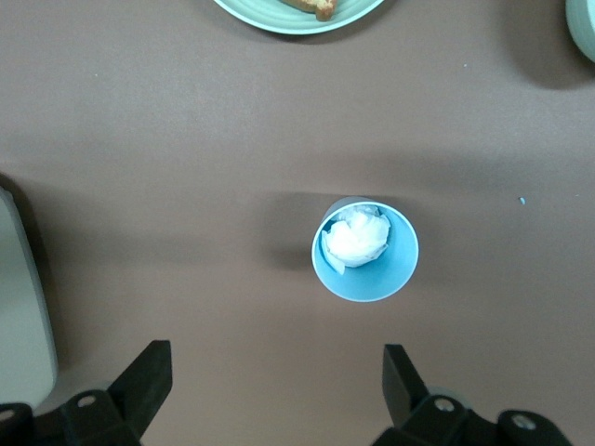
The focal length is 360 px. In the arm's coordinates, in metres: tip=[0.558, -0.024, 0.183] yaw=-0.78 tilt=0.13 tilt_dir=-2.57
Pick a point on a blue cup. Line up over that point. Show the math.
Blue cup: at (375, 281)
Spot straight below the gripper: (295, 248)
Gap right in the image ≈ 0.066 m
Gap up in the image ≈ -0.010 m
Image right, in the arm's axes = (cos(yaw), sin(yaw)) = (cos(-0.78), sin(-0.78)) = (0.711, -0.703)
Image up, in the arm's axes = (-sin(yaw), cos(yaw)) = (0.703, 0.711)
Move = gap right × image right + gap up × image up = 0.066 × (0.711, -0.703) + (-0.010) × (0.703, 0.711) = (0.040, -0.054) m
New position = tip + move = (0.558, -0.024) + (0.040, -0.054) = (0.598, -0.078) m
Distance to move = √(0.040² + (-0.054)²) = 0.067 m
Lined up before the move (within 0.02 m)? 0.067 ≥ 0.02, so no
